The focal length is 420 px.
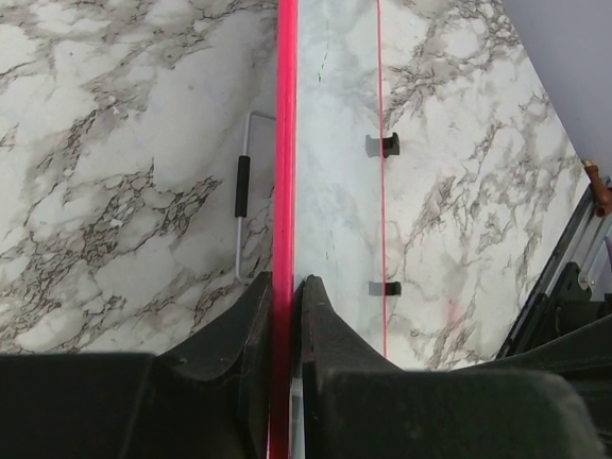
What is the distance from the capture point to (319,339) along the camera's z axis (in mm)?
90

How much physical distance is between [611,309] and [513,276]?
0.127 meters

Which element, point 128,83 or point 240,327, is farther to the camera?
point 128,83

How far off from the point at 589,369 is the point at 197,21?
37.1cm

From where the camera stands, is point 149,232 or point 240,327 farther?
point 149,232

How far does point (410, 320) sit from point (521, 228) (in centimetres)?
25.4

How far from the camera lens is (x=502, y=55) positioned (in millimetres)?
616

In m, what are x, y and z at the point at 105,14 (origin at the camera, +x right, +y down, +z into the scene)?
(-0.155, -0.167, 0.320)

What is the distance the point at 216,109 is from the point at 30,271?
19.0 cm

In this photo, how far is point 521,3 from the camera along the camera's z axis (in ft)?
2.106

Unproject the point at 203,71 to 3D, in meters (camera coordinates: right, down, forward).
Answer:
(-0.088, -0.136, 0.358)

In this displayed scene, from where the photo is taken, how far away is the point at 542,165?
63.6 centimetres

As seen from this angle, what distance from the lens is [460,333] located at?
1.605 feet

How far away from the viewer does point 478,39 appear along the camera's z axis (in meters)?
0.588

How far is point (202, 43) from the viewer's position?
361 mm

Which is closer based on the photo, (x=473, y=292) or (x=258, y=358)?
(x=258, y=358)

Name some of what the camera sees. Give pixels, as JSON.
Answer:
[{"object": "wire stand", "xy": [242, 188]}]

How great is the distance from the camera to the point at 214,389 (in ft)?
0.178
